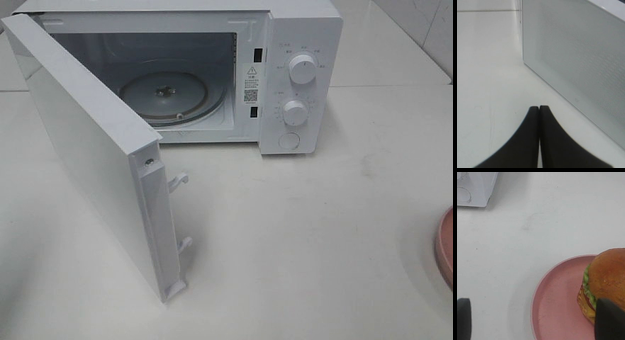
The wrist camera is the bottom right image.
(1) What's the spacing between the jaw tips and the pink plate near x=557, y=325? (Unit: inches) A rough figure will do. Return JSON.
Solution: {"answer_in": 10}
